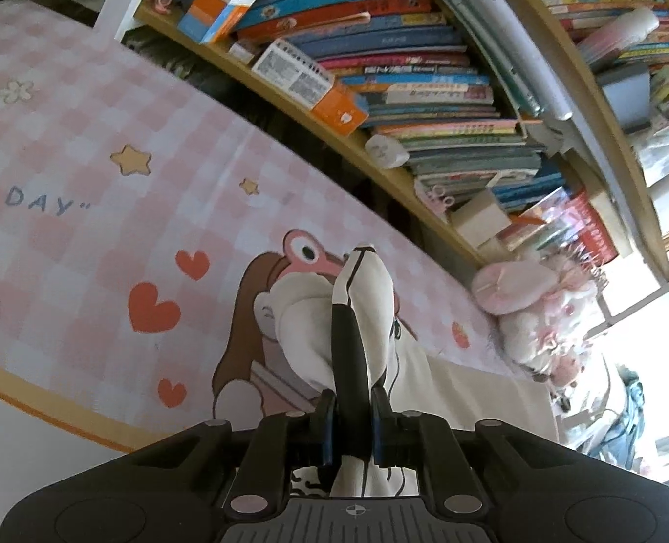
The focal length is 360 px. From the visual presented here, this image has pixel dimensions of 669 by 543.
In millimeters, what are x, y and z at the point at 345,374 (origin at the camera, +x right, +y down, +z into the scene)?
(4, 37, 129)

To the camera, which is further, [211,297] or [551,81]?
[551,81]

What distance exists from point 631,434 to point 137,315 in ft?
5.810

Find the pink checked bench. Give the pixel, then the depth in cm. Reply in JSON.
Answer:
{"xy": [88, 134], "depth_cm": 21.8}

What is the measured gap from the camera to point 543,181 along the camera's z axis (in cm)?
50.7

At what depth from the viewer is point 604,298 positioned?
601mm

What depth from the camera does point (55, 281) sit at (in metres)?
0.155

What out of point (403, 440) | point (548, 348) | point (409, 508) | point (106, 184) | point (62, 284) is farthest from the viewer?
point (548, 348)

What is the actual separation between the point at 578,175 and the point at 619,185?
8.1cm

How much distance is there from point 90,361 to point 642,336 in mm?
1797

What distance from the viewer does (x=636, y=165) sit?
359 millimetres

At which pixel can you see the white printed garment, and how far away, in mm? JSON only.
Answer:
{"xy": [366, 309], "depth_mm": 149}

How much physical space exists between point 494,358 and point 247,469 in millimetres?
481

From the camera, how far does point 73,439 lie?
122 millimetres

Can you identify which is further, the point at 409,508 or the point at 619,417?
the point at 619,417

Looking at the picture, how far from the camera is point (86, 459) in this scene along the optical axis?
120 millimetres

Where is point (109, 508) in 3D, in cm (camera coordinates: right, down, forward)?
(-4.5, 4.4, 4.9)

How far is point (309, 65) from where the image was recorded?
374 millimetres

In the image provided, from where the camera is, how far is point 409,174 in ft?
1.672
